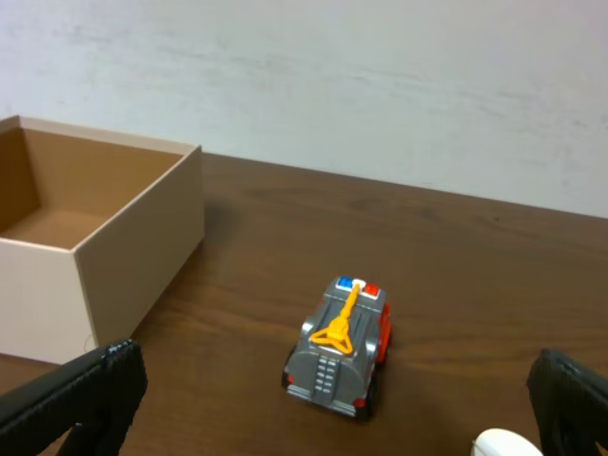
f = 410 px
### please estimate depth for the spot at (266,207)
Roughly 50.8 cm.

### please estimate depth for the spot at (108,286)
Roughly 27.9 cm.

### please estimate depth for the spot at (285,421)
Roughly 26.7 cm.

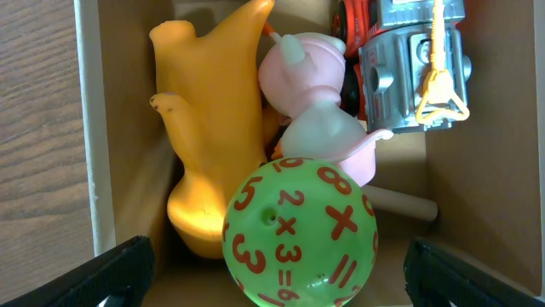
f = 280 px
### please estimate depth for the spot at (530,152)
Roughly 12.2 cm.

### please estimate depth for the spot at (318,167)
Roughly 10.9 cm.

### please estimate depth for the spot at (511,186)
Roughly 13.4 cm.

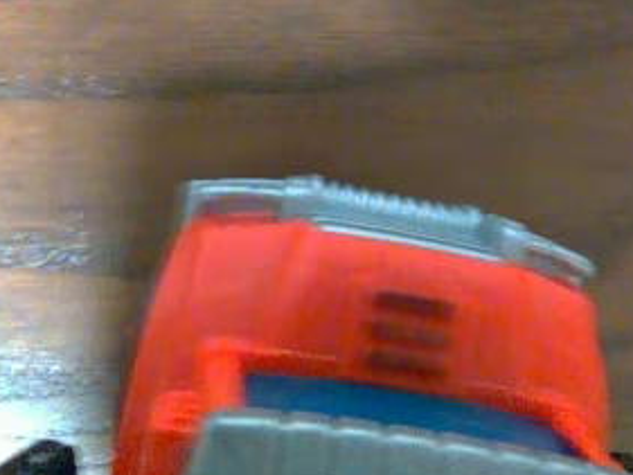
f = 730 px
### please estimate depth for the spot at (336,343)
Roughly 7.1 cm.

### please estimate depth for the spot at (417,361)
Roughly 7.1 cm.

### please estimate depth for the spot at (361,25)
Roughly 12.2 cm.

